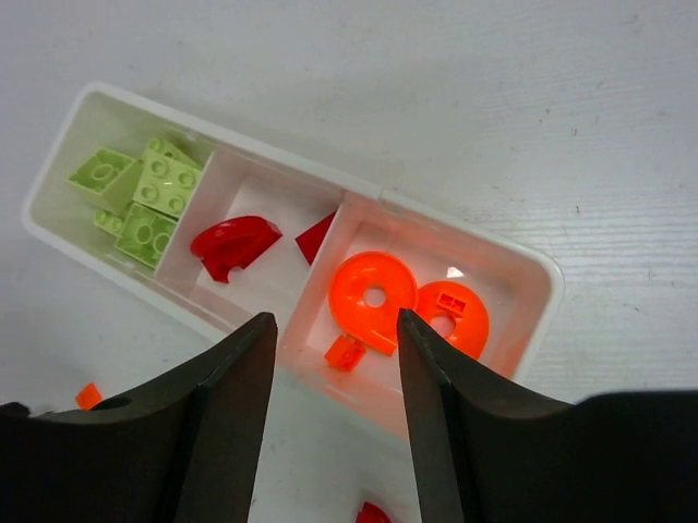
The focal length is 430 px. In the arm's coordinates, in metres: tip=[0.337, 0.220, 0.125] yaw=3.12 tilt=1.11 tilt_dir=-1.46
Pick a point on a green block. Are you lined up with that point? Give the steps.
Green block: at (105, 180)
Going straight down, the gripper lands at: (386, 333)
Error right in the picture ≈ -0.161 m
Error up in the picture ≈ 0.094 m
Picture right, in the arm's axes = (cos(yaw), sin(yaw)) = (cos(3.12), sin(3.12)) = (-1.000, 0.022)
Picture up, in the arm's axes = (-sin(yaw), cos(yaw)) = (-0.022, -1.000)
Move = error right × picture right + error up × picture up = -0.161 × (-1.000, 0.022) + 0.094 × (-0.022, -1.000) = (0.159, -0.098) m
Goal = tip + move = (0.337, 0.220) + (0.159, -0.098) = (0.496, 0.122) m
Length of the move = √(0.159² + (-0.098)²) = 0.187 m
Lined up (within 0.02 m)? 0.187 ≥ 0.02, so no
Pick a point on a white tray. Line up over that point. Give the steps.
White tray: at (517, 280)
Going straight down, the gripper lands at: (386, 333)
Error right in the picture ≈ 0.068 m
Error up in the picture ≈ 0.023 m
Picture right, in the arm's axes = (cos(yaw), sin(yaw)) = (cos(3.12), sin(3.12)) = (-1.000, 0.022)
Picture up, in the arm's axes = (-sin(yaw), cos(yaw)) = (-0.022, -1.000)
Move = error right × picture right + error up × picture up = 0.068 × (-1.000, 0.022) + 0.023 × (-0.022, -1.000) = (-0.069, -0.022) m
Goal = tip + move = (0.337, 0.220) + (-0.069, -0.022) = (0.268, 0.198) m
Length of the move = √((-0.069)² + (-0.022)²) = 0.072 m
Lined up before moving (within 0.02 m)? 0.072 ≥ 0.02, so no
